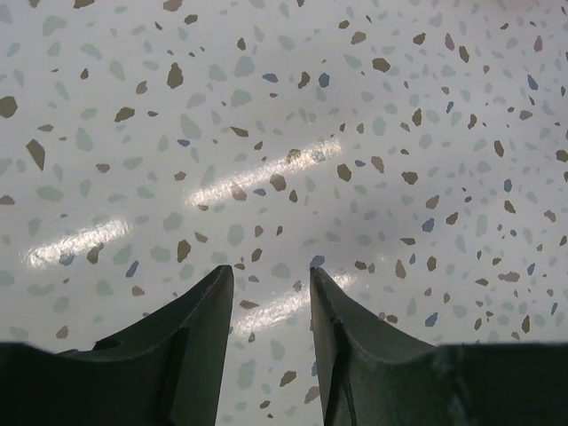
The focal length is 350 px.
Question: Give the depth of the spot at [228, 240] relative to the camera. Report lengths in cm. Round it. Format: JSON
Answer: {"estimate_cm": 33}

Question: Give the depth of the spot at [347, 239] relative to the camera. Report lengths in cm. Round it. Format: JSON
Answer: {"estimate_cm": 36}

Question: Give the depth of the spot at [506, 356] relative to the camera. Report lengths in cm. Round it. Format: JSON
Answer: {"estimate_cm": 3}

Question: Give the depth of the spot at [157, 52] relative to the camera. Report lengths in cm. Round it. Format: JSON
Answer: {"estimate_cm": 32}

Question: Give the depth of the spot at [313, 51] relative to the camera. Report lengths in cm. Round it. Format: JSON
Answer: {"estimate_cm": 36}

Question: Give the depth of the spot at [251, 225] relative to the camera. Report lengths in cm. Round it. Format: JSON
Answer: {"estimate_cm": 33}

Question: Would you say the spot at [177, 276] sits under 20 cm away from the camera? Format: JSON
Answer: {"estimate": false}

